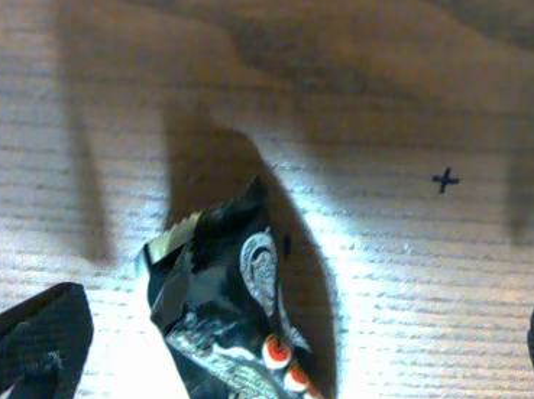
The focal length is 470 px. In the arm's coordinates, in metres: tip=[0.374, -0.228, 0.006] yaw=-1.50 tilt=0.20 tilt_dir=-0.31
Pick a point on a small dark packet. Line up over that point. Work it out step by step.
Small dark packet: at (236, 344)
Going straight down, the gripper lands at: (297, 274)
Gap right in the picture ≈ -0.012 m
Gap up in the picture ≈ 0.001 m
Picture right, in the arm's axes = (cos(yaw), sin(yaw)) = (cos(-1.50), sin(-1.50)) = (0.071, -0.997)
Picture up, in the arm's axes = (-sin(yaw), cos(yaw)) = (0.997, 0.071)
Move = gap right * picture right + gap up * picture up = -0.012 * (0.071, -0.997) + 0.001 * (0.997, 0.071) = (0.000, 0.012) m
New position = tip + move = (0.374, -0.228) + (0.000, 0.012) = (0.374, -0.216) m
Distance to move = sqrt(0.000^2 + 0.012^2) = 0.012 m
Lined up already (within 0.02 m)? 0.012 < 0.02, so yes
